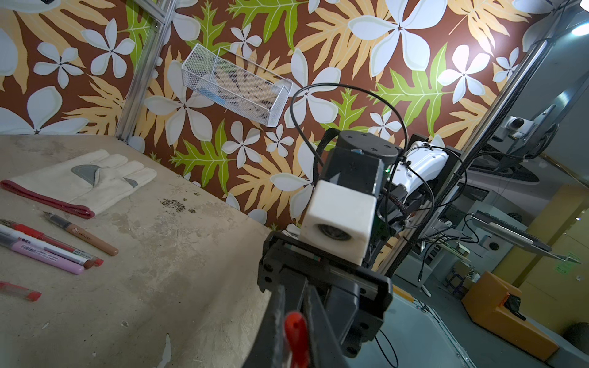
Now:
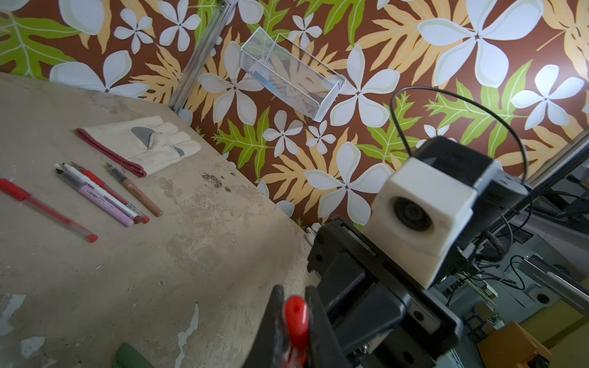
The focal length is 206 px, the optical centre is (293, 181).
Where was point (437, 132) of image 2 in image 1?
[382, 118]
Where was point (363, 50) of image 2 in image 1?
[304, 52]
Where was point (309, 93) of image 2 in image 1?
[260, 101]
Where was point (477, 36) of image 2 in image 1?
[399, 27]
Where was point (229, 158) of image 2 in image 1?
[191, 178]
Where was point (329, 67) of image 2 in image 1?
[275, 73]
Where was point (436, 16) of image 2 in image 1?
[362, 13]
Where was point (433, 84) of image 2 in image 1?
[371, 75]
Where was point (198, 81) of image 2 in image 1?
[144, 105]
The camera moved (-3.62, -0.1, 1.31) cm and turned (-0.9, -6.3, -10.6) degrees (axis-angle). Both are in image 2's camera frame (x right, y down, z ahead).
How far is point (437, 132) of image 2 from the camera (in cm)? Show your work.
Match in image 1: (382, 118)
Lens distortion: small
With the camera's turn undone = (382, 118) rotated by (0.9, 6.3, 10.6) degrees = (422, 131)
Parallax in x = 422 - 437 = -15 px
Pixels from centre = 422 - 293 = 129 px
Depth = (focal length * move right - pixels from centre * move ahead) / parallax = (206 * (-3.62) - 129 * 1.31) / (-15) = (-745.72 - 168.99) / (-15) = -914.71 / (-15) = 61.0 cm
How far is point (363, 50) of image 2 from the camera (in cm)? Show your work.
Match in image 1: (304, 52)
Lens distortion: small, but non-square pixels can throw off triangulation
Estimated depth: about 60.6 cm
